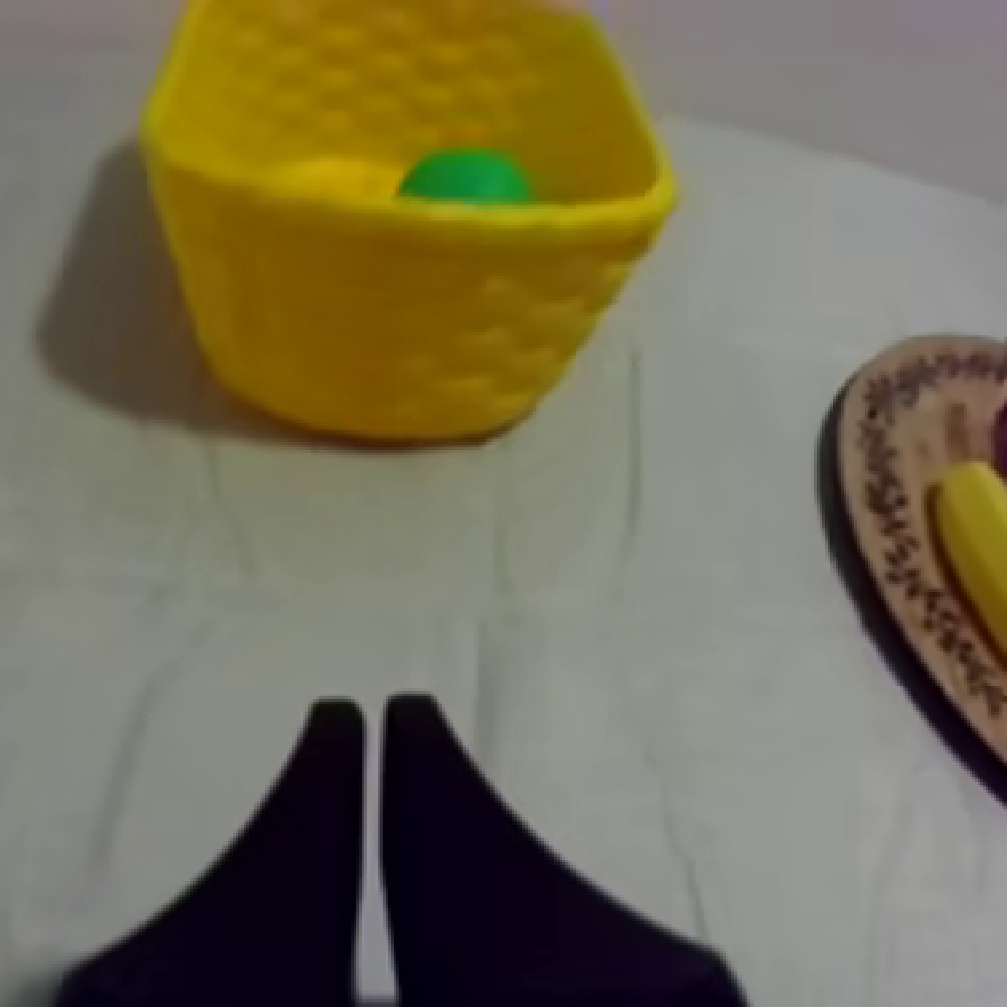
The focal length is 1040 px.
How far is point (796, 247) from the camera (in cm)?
56.5
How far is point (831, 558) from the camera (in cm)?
39.1
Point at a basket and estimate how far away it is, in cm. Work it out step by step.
Pixel: (395, 312)
Endpoints: (164, 220), (662, 220)
Span in pixels = 662 − 164 = 498 px
Actual span ≈ 16.9 cm
Distance from the camera = focal length × actual span ÷ span in pixels = 1040 × 16.9 ÷ 498 = 35.3 cm
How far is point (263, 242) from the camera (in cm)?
31.9
